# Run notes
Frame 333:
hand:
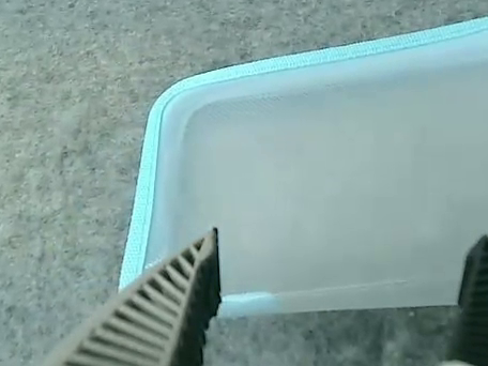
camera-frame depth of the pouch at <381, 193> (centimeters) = 20.8
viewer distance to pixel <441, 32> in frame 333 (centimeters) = 22.6
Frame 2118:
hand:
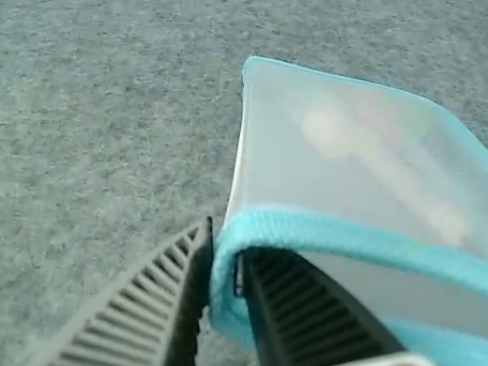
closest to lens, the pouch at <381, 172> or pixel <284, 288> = pixel <284, 288>
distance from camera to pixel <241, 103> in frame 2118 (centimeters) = 28.3
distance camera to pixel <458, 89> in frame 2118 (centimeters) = 30.1
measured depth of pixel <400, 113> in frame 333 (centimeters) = 22.3
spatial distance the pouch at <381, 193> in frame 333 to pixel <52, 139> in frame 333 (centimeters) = 17.1
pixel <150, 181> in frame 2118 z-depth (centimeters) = 24.7
